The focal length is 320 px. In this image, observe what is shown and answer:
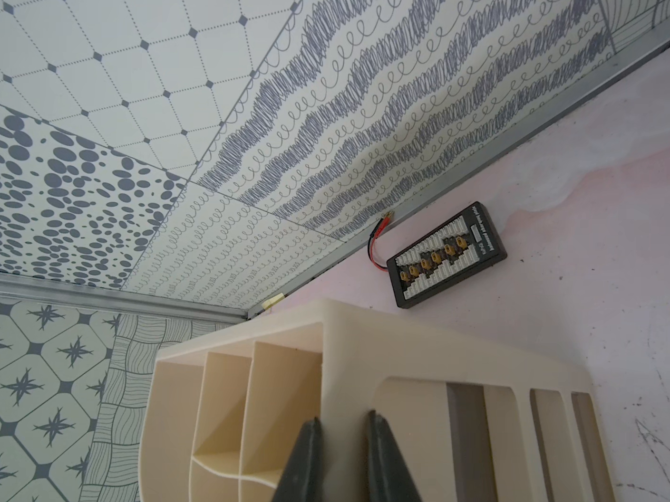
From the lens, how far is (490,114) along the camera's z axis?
36.9 centimetres

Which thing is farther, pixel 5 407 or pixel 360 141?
pixel 5 407

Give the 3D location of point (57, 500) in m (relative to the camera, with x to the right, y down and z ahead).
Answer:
(-0.434, 0.365, 0.501)

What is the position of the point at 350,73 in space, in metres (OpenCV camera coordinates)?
(0.016, -0.161, 0.313)

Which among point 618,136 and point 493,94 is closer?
point 618,136

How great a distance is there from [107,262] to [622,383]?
0.705 m

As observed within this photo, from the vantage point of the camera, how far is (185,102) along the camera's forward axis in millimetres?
324

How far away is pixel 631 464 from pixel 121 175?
0.563 meters

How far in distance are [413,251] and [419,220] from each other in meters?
0.050

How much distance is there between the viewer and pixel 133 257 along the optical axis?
1.826 feet

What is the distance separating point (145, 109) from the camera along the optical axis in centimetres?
32.6

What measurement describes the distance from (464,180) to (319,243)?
0.261 metres

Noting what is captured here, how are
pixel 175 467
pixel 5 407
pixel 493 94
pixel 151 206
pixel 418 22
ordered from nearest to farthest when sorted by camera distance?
pixel 175 467 → pixel 418 22 → pixel 493 94 → pixel 151 206 → pixel 5 407

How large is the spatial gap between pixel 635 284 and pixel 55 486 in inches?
31.42

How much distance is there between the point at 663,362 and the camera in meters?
0.234

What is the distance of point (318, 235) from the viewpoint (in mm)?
552

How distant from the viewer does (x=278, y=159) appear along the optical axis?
15.58 inches

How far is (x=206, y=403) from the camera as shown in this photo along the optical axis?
16.4 cm

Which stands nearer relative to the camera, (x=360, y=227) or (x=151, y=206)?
(x=151, y=206)

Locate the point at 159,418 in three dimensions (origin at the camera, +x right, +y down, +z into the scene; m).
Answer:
(-0.120, 0.107, 0.218)

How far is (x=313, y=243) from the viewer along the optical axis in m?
0.571

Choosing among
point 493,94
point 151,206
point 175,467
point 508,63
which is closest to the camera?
point 175,467

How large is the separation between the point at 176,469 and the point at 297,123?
311 millimetres
